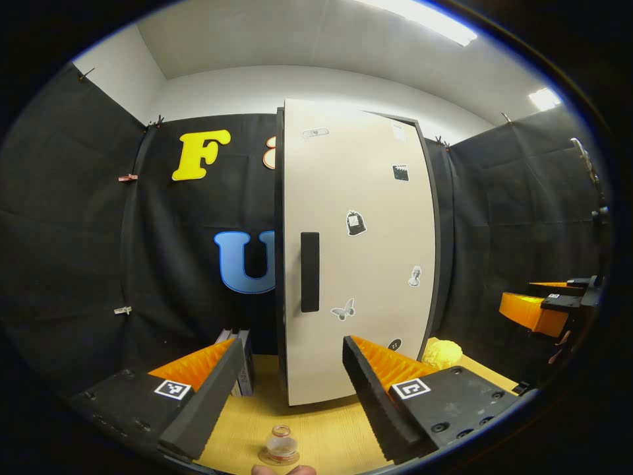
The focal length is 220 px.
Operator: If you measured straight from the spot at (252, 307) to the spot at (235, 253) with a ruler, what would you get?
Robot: 26.9 cm
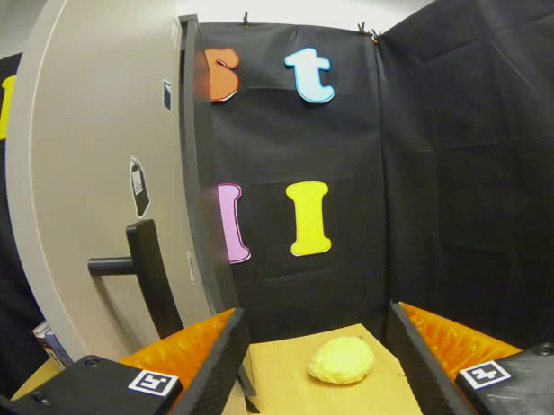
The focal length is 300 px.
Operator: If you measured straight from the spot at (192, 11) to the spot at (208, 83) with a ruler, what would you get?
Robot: 76.9 cm
